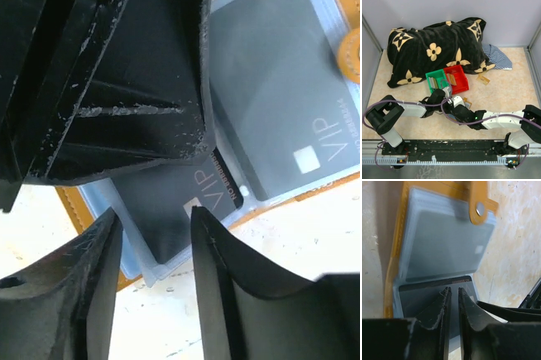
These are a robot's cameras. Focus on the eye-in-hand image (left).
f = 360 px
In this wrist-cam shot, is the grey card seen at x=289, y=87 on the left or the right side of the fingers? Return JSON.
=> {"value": "right"}
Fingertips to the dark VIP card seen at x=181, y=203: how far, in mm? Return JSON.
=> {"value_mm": 14}
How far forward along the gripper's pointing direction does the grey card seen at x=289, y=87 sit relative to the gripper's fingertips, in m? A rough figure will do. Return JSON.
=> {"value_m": 0.04}
